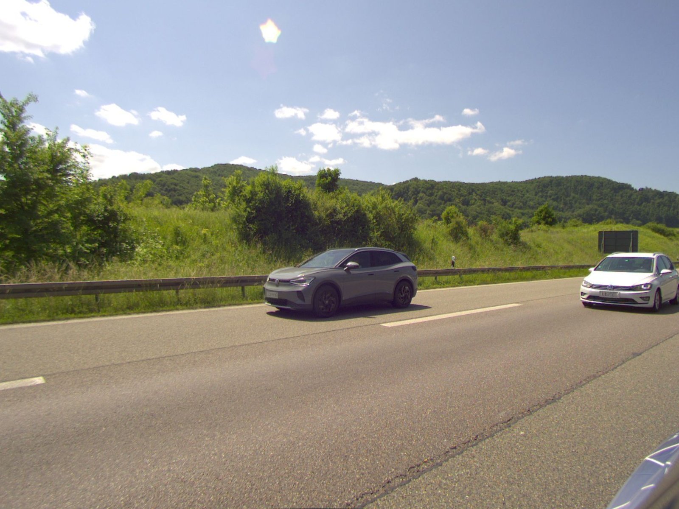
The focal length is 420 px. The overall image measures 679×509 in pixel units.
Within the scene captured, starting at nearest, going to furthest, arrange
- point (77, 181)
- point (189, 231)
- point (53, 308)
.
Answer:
point (53, 308) < point (77, 181) < point (189, 231)

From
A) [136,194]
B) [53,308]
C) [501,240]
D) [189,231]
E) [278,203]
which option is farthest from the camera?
[501,240]

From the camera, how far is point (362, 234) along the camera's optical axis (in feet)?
76.6

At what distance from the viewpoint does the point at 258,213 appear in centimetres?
2002

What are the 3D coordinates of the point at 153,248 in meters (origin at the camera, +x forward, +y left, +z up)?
(16.78, 7.56, 0.22)

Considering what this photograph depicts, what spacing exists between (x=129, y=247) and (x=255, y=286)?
6948mm

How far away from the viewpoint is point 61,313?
9060mm

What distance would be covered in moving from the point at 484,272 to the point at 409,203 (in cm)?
666

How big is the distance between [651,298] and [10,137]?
18.5 meters

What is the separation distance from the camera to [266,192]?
65.1ft

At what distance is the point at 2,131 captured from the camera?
1212cm

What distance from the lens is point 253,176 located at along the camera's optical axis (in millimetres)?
19943

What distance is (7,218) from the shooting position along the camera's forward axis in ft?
42.3

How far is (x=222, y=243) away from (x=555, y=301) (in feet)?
43.0

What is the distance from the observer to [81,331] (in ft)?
24.9

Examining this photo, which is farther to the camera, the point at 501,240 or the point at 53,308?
the point at 501,240

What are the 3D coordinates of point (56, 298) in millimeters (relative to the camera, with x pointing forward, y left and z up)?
(9342, 6468, -974)

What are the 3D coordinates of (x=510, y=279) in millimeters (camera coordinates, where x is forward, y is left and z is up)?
(22751, -9024, -1273)

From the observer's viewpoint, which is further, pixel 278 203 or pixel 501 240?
pixel 501 240

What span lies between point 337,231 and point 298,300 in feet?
43.1

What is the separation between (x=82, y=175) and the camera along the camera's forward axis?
45.3 ft

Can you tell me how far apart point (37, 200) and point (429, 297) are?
13.4 meters

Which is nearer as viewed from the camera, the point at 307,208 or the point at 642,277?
the point at 642,277
